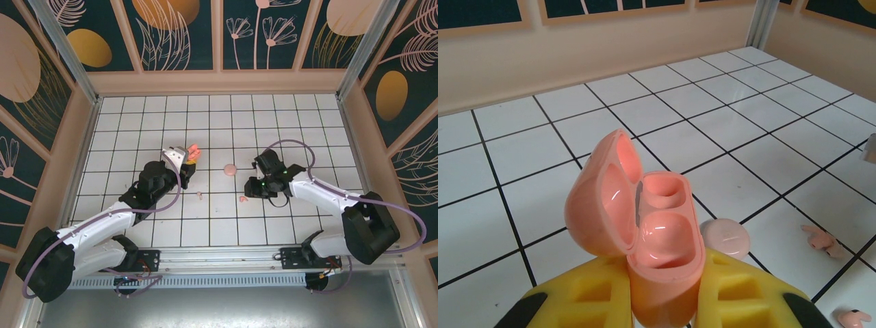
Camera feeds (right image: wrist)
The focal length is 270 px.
In this picture, how far from the camera is the pale pink disc at <725, 237> (centimeters)? Digits only. 28.0
Could you figure out which of the spot at <513, 155> and the charging case at <657, 239> is farther away? spot at <513, 155>
Range to the spot at <660, 221> (centimeters)? Digits only. 7.9
